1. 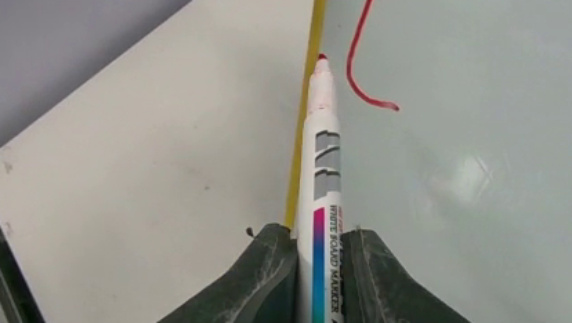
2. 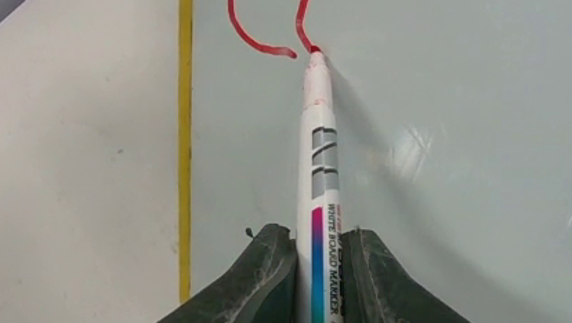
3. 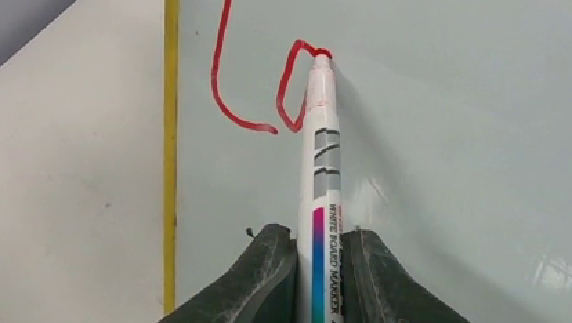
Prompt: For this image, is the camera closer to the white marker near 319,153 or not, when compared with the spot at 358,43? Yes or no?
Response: Yes

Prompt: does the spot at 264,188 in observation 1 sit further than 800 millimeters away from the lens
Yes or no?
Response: No

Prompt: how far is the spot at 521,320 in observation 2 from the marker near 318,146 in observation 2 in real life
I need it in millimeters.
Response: 80 millimeters

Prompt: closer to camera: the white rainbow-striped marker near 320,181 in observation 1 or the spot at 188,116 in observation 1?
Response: The white rainbow-striped marker near 320,181 in observation 1

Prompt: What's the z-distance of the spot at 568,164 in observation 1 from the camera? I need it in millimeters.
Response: 208 millimeters

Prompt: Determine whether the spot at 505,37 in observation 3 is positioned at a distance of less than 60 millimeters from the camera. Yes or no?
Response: No

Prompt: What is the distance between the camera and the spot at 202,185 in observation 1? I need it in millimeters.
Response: 452 millimeters

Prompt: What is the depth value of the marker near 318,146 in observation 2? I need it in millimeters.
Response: 148 millimeters

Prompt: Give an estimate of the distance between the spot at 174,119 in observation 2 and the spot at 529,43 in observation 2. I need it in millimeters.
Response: 276 millimeters

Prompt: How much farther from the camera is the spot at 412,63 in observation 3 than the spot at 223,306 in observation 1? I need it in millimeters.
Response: 75 millimeters

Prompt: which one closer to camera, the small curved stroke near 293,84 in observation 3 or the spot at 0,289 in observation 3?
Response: The small curved stroke near 293,84 in observation 3

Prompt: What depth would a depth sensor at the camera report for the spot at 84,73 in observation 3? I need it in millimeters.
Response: 470 millimeters

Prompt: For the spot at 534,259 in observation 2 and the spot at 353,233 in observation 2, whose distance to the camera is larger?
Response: The spot at 534,259 in observation 2

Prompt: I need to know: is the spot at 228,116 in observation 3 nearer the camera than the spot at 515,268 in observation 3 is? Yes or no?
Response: No

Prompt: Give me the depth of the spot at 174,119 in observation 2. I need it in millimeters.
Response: 386 millimeters

